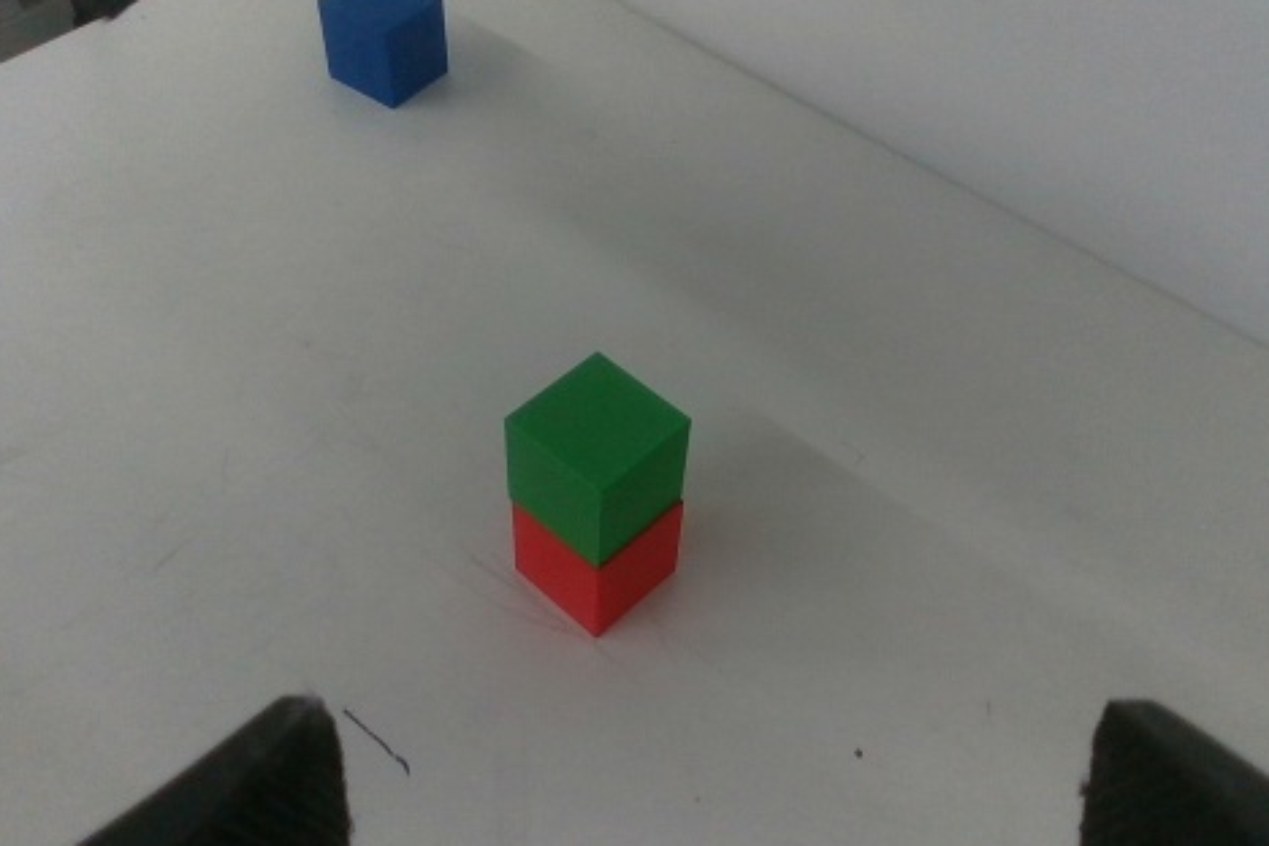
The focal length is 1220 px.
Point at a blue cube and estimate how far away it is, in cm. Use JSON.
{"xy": [380, 33], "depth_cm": 67.9}
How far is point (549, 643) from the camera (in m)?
0.513
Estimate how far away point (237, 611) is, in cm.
51.3
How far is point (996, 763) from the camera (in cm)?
49.6
